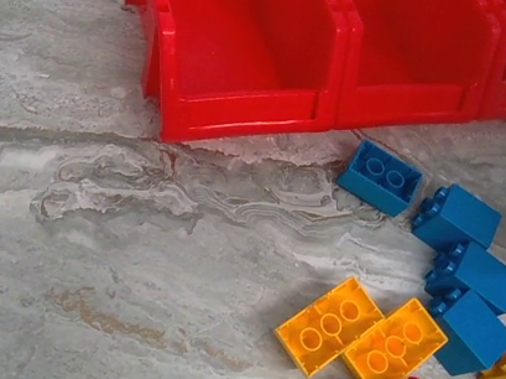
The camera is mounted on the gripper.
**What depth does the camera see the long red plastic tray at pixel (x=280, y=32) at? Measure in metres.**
Looks like 0.363 m.

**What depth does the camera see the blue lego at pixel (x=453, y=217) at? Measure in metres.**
Looks like 0.318 m.

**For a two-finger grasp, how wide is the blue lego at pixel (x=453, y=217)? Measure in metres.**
That'd be about 0.049 m.

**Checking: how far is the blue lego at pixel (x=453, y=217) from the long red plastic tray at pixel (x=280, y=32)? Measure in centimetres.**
Approximately 18.1 cm.

